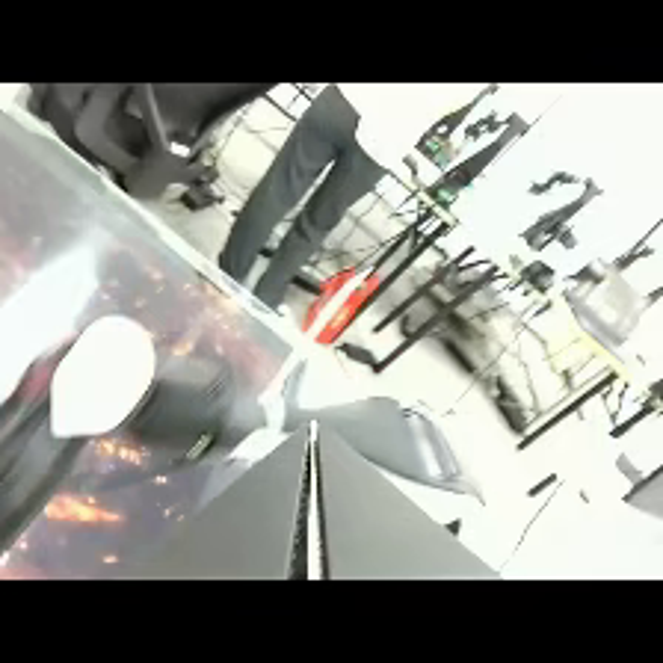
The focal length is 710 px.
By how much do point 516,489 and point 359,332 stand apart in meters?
1.01

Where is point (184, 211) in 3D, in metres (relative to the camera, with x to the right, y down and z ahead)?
(-0.531, -0.562, 3.043)

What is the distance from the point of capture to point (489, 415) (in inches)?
142.83

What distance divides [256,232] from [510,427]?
1.96 m

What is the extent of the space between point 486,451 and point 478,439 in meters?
0.07

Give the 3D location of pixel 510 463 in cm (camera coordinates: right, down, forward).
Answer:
(96.1, 57.6, 339.2)

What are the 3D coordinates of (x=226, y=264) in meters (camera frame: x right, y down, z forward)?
(-0.305, -0.288, 2.630)

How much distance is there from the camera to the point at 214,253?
3.00 metres

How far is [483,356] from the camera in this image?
4.18 m

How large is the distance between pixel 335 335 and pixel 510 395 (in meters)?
1.49

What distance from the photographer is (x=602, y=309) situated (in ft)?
10.21

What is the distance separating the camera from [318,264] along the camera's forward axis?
349.5 cm

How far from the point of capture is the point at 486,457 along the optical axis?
128.08 inches

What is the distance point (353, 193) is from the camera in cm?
228.4

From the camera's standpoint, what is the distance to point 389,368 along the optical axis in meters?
3.29

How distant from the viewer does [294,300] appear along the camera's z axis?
309.7cm
